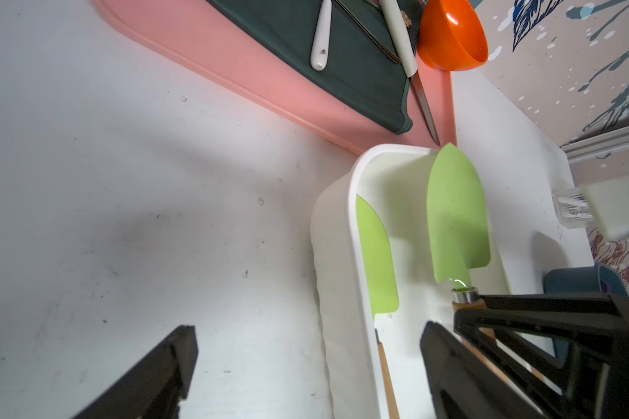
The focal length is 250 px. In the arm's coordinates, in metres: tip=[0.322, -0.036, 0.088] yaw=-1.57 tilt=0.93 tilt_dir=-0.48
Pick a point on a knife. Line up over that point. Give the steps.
Knife: pixel (403, 37)
Spot straight below the gripper: (246, 313)
Gap right in the image: about 0.165 m
Gap up in the image: about 0.287 m
Image right, in the arm's axes = (cos(yaw), sin(yaw)) = (cos(-1.57), sin(-1.57)) = (0.001, -1.000)
Image up, in the arm's axes = (-sin(yaw), cos(yaw)) = (1.000, 0.001)
Move = gap right * image right + gap up * image up = 0.165 * (0.001, -1.000) + 0.287 * (1.000, 0.001) = (0.287, -0.165) m
Goal = tip + move = (0.322, -0.036) + (0.287, -0.165) = (0.609, -0.201) m
Length of the move = sqrt(0.287^2 + (-0.165)^2) = 0.331 m
Lined up before the move (within 0.02 m)? 0.331 >= 0.02, so no
